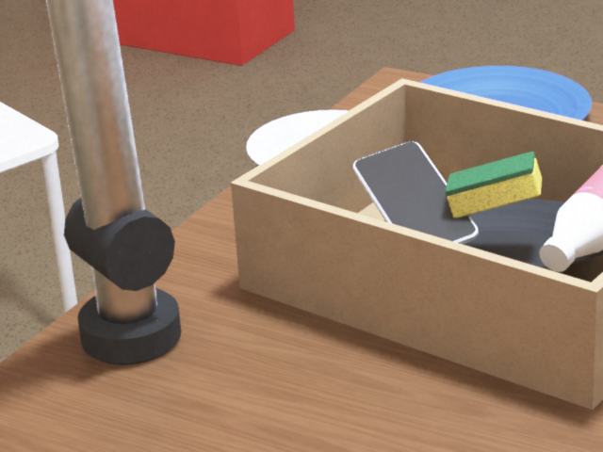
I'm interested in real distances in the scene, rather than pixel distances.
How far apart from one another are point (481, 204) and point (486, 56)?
2990mm

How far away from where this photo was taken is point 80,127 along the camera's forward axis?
4.593 ft

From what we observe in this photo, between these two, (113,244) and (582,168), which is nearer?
(113,244)

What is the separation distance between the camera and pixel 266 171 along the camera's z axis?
1.579 metres

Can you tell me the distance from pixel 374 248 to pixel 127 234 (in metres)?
0.229

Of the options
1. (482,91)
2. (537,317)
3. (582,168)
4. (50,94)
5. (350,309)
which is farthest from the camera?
(50,94)

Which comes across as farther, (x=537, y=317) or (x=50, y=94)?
(x=50, y=94)

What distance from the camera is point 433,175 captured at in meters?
1.585

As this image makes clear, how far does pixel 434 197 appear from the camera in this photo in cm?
156.3

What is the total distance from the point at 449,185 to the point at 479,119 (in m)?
0.183

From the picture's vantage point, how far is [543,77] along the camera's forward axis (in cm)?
199.6

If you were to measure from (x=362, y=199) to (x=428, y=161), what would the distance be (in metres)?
0.153

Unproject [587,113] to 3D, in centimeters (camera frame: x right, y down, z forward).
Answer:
(34.0, -13.4, 188.4)

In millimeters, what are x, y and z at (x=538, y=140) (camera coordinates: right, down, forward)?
(249, -90, 1668)

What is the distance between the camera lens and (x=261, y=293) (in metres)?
1.595

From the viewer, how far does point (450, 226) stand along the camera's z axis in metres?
1.533

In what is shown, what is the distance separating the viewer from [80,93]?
138.1cm

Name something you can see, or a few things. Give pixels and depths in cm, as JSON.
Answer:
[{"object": "sponge", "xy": [494, 185], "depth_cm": 152.0}]
